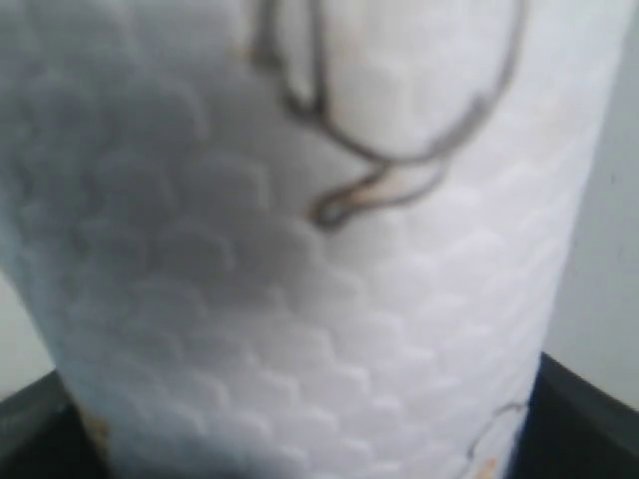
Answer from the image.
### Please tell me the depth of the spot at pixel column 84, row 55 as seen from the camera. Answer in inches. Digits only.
1.7

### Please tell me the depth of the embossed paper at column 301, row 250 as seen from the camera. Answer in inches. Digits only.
2.0

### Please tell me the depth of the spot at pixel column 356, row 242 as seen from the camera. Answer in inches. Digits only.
2.0

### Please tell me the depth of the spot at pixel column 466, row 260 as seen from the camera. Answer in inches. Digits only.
2.1

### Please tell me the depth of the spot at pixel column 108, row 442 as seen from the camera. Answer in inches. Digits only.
2.6

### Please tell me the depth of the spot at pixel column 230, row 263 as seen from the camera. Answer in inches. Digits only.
2.0

